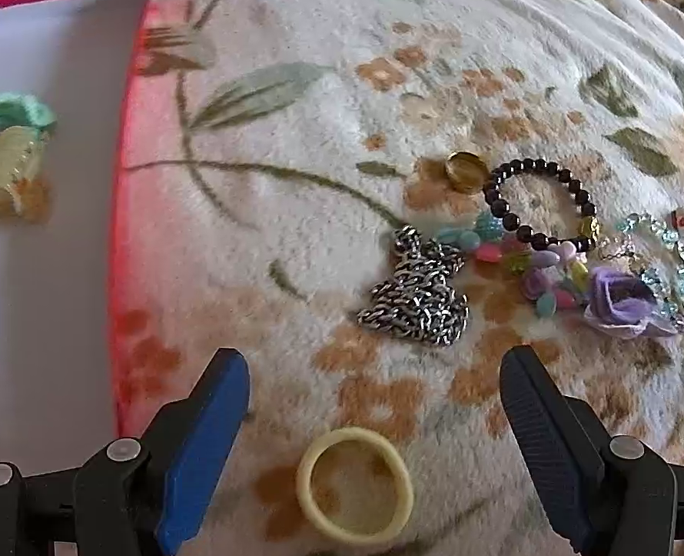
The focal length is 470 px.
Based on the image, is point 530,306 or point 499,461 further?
point 530,306

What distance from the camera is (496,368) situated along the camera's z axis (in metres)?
0.170

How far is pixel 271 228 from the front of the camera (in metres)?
0.192

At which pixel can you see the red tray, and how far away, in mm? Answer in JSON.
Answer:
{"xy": [21, 310], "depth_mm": 158}

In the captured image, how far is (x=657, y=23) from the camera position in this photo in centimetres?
35.1

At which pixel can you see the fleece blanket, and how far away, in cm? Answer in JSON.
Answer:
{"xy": [290, 261], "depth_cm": 18.5}

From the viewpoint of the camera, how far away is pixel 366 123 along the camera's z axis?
226 millimetres

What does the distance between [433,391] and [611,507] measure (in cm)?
10.2

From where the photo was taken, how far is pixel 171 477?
0.073m

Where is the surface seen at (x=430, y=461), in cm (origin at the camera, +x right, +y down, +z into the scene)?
(2.9, 6.3, 15.2)

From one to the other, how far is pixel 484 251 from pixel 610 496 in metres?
0.141

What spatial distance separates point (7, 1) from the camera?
8.22 inches

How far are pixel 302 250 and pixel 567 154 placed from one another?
0.519 feet

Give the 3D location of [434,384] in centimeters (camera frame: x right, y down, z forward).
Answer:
(3.3, 3.9, 16.6)

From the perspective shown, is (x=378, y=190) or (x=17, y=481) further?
(x=378, y=190)

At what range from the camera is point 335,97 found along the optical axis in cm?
23.0

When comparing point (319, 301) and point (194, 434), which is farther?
point (319, 301)

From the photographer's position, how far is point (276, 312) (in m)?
0.174

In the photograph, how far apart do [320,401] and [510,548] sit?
8.6 centimetres

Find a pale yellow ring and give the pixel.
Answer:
[356, 486]
